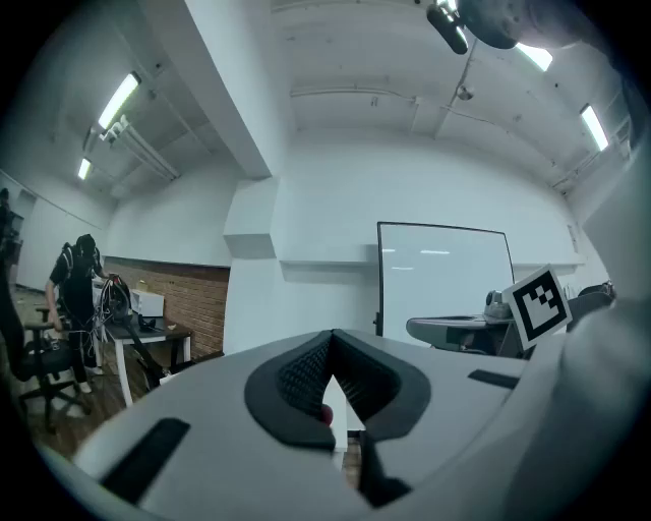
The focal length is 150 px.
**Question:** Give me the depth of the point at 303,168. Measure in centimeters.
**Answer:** 134 cm

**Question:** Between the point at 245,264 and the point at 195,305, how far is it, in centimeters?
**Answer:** 88 cm

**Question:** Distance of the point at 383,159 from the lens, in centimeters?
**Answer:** 131 cm

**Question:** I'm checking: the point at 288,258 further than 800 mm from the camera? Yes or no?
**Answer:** yes

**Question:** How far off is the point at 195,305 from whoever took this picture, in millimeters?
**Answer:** 1276 mm

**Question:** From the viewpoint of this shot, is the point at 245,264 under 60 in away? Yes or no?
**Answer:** yes

